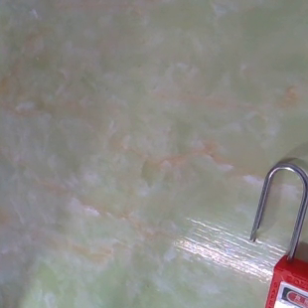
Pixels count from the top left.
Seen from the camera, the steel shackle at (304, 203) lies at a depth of 23.4 centimetres.
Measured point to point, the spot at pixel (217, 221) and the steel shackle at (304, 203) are 6.3 centimetres apart.
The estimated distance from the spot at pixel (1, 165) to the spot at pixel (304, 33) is 32.5 centimetres.
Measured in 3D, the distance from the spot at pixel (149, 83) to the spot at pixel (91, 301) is 21.0 centimetres.
